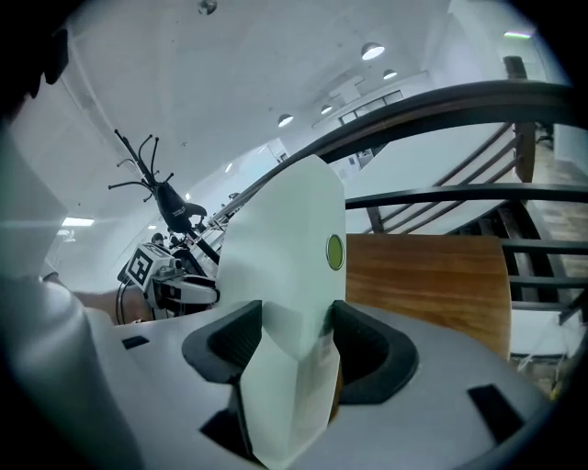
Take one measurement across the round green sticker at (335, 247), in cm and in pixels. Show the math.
Real size ≈ 2.6 cm
Opposite edges: (335, 234), (335, 270)
Size in the image = 270 − 234 = 36 px
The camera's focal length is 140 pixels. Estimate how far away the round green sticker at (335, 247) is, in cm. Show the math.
Depth = focal length × real size ÷ size in the image = 140 × 2.6 ÷ 36 = 10.1 cm
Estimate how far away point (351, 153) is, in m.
0.324
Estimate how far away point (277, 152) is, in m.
5.101
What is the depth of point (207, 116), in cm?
256.4
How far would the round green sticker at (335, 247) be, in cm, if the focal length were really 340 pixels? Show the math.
Depth = focal length × real size ÷ size in the image = 340 × 2.6 ÷ 36 = 24.6 cm
